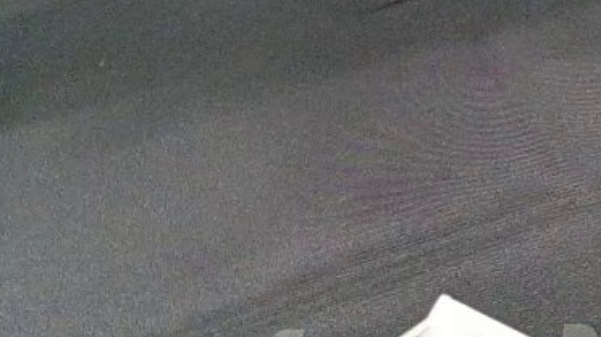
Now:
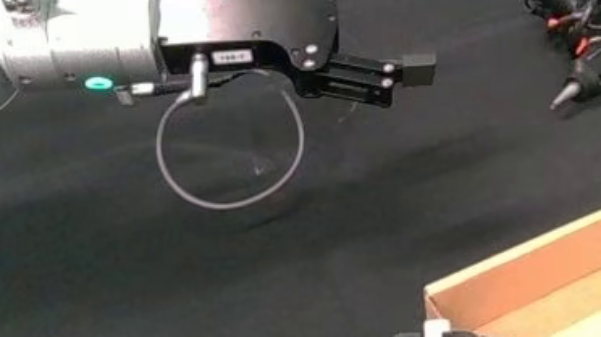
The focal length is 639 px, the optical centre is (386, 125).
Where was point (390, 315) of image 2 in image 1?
[572, 114]
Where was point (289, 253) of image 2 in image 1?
[439, 37]
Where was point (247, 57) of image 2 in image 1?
out of view
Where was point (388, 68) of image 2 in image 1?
out of view
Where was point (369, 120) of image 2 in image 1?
out of view
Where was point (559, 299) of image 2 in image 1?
out of view
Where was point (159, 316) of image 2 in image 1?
[282, 102]
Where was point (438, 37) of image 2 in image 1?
out of view
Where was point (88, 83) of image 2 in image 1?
out of view
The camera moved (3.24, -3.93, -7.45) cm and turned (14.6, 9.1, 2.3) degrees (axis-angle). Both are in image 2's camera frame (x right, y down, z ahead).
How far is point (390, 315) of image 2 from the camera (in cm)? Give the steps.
Same point in image 1: (572, 114)
Lens distortion: small
Corrected for the turn = (572, 114) rotated by (-14.6, -9.1, -2.3) degrees = (472, 272)
Disparity in x = 472 - 390 = 82 px
Pixels from centre = 472 - 386 = 86 px
Depth = (focal length · move right - pixels from centre · move ahead) / disparity = (639 · 3.24 - 86 · (-7.45)) / 82 = (2070.36 - (-640.7)) / 82 = 2711.06 / 82 = 33.1 cm
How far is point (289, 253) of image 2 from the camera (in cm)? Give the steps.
Same point in image 1: (439, 37)
Lens distortion: small
Corrected for the turn = (439, 37) rotated by (-14.6, -9.1, -2.3) degrees = (336, 201)
Disparity in y = 201 - 253 = -52 px
Pixels from centre = 201 - 125 = 76 px
Depth = (focal length · move down - pixels from centre · move ahead) / disparity = (639 · (-3.93) - 76 · (-7.45)) / (-52) = (-2511.27 - (-566.2)) / (-52) = -1945.07 / (-52) = 37.4 cm
